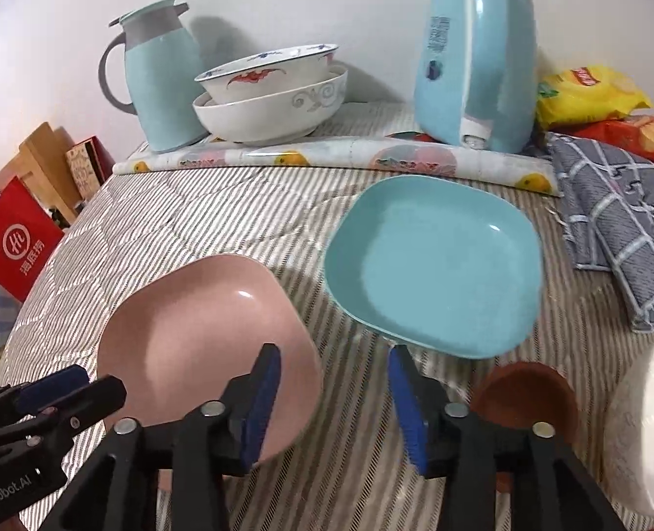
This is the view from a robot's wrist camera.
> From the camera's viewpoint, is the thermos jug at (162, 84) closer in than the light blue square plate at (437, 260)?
No
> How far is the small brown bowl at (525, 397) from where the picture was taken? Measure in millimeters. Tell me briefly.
130 mm or so.
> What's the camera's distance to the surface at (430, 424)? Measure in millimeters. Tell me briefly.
It's 66 mm away.
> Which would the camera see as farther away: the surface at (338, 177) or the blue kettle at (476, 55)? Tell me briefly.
The surface at (338, 177) is farther.
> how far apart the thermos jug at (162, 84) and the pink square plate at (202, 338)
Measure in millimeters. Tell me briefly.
I'd say 360 mm.
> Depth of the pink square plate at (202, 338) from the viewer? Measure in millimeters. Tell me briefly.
The pink square plate at (202, 338) sits about 194 mm away.
